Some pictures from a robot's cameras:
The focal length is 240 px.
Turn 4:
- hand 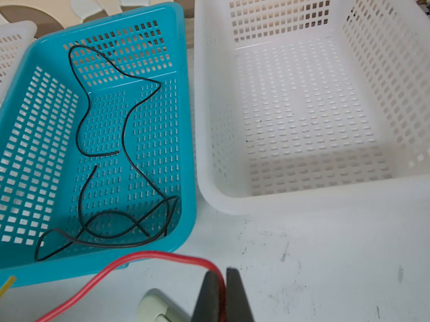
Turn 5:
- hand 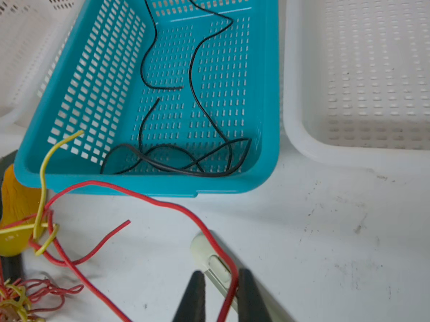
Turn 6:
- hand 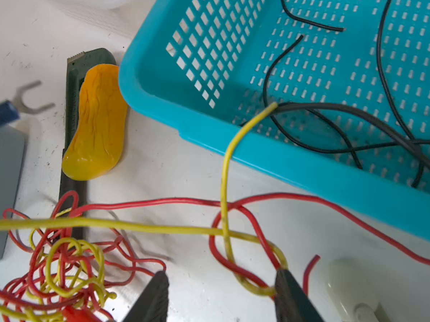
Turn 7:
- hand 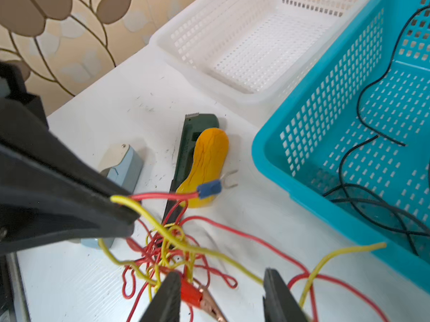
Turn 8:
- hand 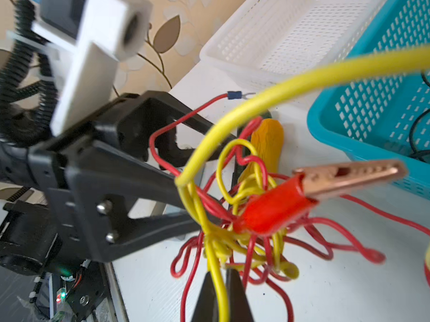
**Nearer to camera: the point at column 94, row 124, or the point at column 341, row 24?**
The point at column 94, row 124.

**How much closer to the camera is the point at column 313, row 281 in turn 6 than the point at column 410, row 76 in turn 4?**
8.0cm.

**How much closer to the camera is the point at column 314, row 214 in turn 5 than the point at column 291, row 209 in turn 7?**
5.6cm.

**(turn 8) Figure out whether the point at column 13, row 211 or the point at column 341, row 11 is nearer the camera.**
The point at column 13, row 211.

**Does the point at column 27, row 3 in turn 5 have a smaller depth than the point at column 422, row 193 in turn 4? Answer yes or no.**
No.

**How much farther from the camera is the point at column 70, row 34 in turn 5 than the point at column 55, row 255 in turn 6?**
11.2cm.

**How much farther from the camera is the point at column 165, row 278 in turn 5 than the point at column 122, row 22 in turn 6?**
4.2cm.

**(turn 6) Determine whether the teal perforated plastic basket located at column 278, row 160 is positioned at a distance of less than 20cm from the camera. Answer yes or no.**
Yes.

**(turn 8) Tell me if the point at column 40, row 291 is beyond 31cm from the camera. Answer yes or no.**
Yes.

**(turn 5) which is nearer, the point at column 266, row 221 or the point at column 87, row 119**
The point at column 266, row 221.

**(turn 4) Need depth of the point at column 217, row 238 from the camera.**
30.5cm.

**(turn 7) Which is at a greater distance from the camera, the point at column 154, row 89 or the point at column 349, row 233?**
The point at column 154, row 89.

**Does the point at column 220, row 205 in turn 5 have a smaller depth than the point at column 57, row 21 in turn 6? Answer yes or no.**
Yes.

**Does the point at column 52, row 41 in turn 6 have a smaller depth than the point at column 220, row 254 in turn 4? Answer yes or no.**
No.

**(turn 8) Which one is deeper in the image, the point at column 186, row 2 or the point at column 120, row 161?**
The point at column 186, row 2.

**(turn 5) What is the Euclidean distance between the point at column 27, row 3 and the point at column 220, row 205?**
56.4cm.

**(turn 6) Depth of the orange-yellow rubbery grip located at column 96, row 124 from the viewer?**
23.3cm.

